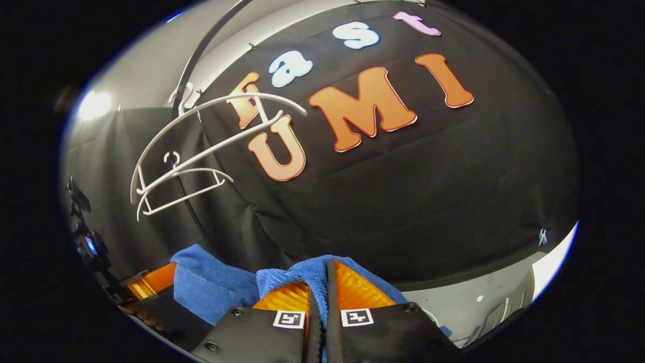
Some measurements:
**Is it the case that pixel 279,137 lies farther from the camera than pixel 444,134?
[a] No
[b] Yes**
[b]

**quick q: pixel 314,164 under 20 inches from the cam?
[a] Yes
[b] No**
[b]

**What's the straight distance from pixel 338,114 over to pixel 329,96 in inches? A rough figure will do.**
4 inches

